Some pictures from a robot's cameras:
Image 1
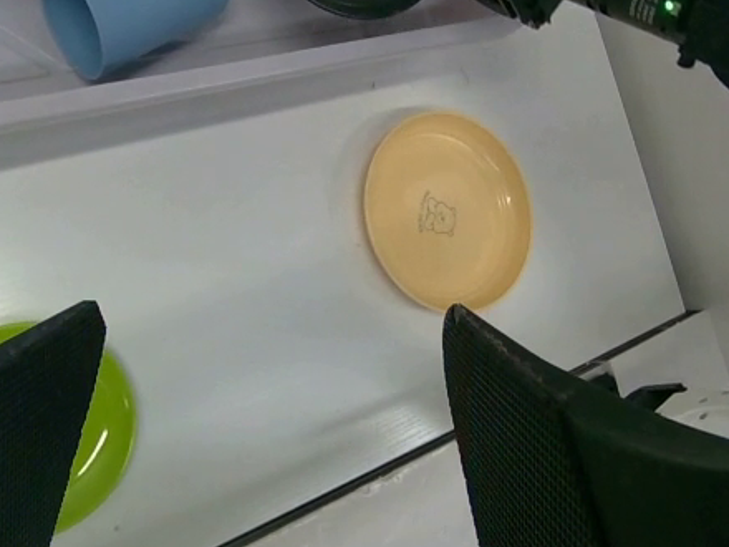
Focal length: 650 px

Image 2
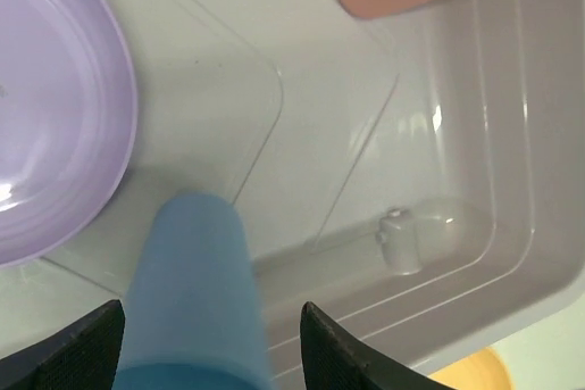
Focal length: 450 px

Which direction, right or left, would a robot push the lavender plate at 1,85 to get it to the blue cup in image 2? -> right
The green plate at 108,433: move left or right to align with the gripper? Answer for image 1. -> right
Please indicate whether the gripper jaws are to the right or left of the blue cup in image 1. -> right
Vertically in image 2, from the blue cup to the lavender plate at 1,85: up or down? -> up
